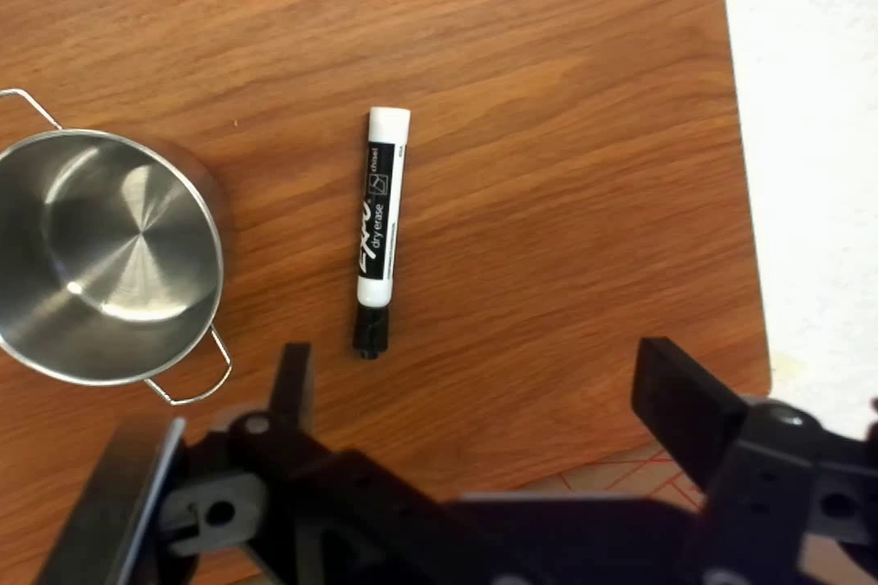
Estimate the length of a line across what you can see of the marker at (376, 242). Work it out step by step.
True size: about 12.1 cm
Opposite edges: (365, 358), (390, 107)
Size in the image = sqrt((390 - 365)^2 + (358 - 107)^2) = 252 px
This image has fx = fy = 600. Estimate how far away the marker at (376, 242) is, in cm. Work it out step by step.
Depth = focal length * true size / size in the image = 600 * 12.1 / 252 = 28.8 cm
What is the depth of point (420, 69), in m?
0.277
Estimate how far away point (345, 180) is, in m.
0.287
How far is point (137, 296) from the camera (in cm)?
29.1
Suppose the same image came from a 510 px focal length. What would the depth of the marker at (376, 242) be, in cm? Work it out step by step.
Depth = focal length * true size / size in the image = 510 * 12.1 / 252 = 24.5 cm
